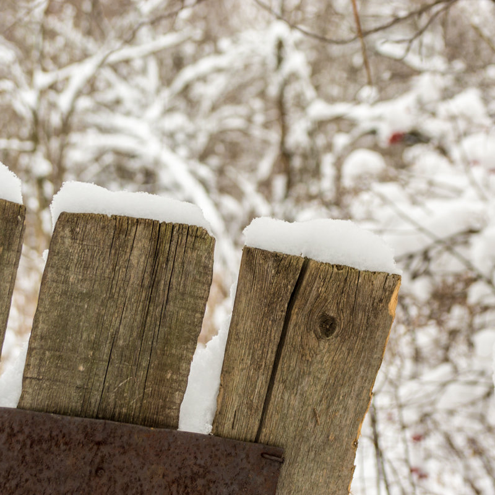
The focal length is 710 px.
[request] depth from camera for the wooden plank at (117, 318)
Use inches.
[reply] Maybe 20.8in.
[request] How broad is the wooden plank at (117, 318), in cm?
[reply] Looks like 12.3cm.
